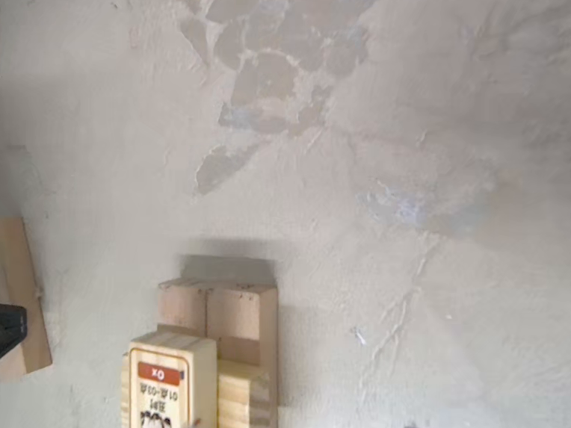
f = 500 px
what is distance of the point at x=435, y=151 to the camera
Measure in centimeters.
17.0cm
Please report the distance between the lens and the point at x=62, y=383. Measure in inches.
10.4in
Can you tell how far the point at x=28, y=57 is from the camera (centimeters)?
26.7cm
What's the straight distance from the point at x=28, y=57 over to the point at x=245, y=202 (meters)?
0.152m
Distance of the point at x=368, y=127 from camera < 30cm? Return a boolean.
true
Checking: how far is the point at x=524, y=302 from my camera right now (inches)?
6.3in
